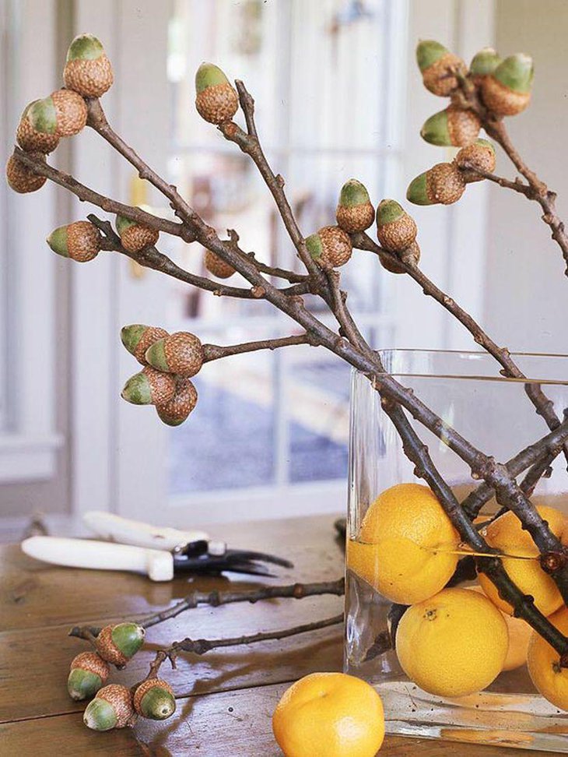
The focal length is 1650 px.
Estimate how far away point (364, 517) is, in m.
0.933
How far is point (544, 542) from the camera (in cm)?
89.7
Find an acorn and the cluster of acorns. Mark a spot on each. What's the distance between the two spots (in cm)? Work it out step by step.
Acorn: pixel (87, 67), depth ≈ 84.3 cm
Cluster of acorns: pixel (59, 110), depth ≈ 84.0 cm
Gap in the image plane ≈ 2.7 cm
Depth gap = 84.3 - 84.0 = 0.3 cm
Total distance = sqrt(gap in the image plane^2 + depth gap^2) = sqrt(2.7^2 + 0.3^2) = 2.7 cm
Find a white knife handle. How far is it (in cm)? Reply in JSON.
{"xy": [101, 556], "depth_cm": 129.4}
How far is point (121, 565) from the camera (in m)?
1.291
